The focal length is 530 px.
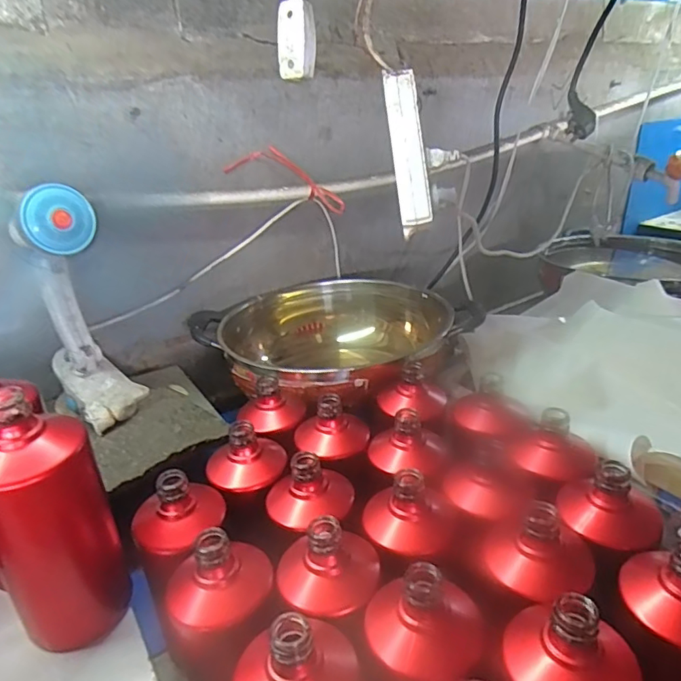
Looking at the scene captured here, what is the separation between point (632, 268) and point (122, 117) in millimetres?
943

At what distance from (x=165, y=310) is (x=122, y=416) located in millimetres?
209

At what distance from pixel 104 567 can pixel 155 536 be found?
0.049m

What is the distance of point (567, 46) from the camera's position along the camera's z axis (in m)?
1.052

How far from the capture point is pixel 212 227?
2.730 feet

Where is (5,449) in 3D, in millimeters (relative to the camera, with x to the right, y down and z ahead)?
(-219, 71, 348)

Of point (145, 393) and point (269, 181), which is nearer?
point (145, 393)

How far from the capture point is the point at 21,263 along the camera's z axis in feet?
1.938

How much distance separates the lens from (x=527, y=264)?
3.866 ft

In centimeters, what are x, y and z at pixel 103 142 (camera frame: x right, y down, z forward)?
(-30.6, -25.5, 68.5)

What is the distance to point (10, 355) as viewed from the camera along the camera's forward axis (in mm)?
622

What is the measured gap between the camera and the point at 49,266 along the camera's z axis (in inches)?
24.73

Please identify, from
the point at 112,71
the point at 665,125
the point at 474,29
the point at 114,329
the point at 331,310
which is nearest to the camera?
the point at 112,71

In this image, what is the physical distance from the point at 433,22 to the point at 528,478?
84.0cm

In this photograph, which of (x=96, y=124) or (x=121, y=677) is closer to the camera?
(x=121, y=677)

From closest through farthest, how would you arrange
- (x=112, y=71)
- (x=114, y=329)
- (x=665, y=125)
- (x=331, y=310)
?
(x=112, y=71) → (x=114, y=329) → (x=331, y=310) → (x=665, y=125)

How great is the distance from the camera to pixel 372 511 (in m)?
0.460

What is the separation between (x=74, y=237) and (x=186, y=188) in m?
0.209

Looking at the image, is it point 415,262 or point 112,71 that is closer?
point 112,71

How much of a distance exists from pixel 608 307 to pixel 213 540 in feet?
2.249

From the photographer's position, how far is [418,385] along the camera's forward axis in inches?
23.65

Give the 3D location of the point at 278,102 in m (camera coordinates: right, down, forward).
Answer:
(-0.093, -0.357, 0.798)

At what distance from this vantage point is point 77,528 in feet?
1.279
